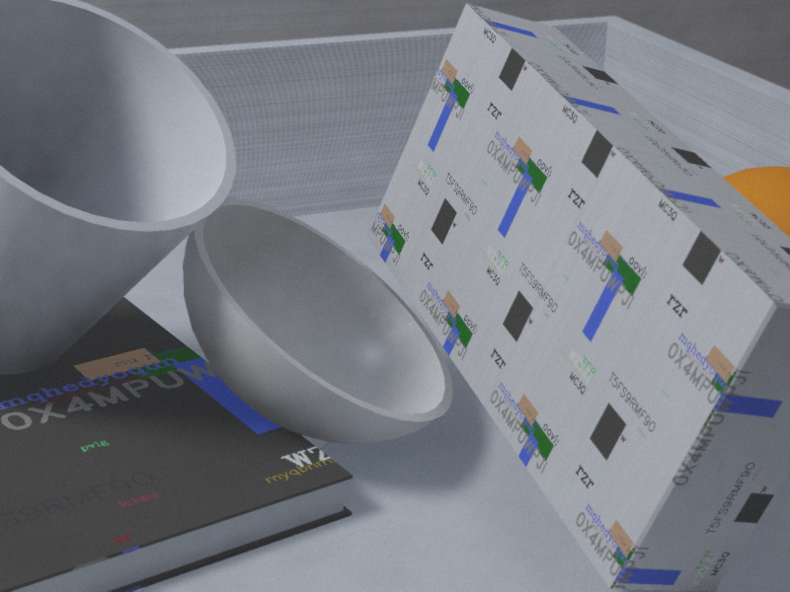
Camera distance of the box at (597, 300)? Report lengths in centimetres. Return JSON. Answer: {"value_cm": 37.4}
Am I right that the spot at pixel (495, 20) is closer to the camera than the spot at pixel (356, 168), or not? Return JSON. Answer: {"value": true}
Depth difference? the spot at pixel (313, 122) vs. the bowl at (311, 326). Report lengths in centimetres. Return JSON. Answer: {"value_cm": 13.6}
Determine the distance from the spot at pixel (313, 122) to the box at (597, 300). Report lengths in centimetres. Return JSON. Answer: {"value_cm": 25.1}
How far does the camera sit from the spot at pixel (56, 548)? Report lengths in centimetres. Return JSON. Answer: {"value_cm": 36.1}
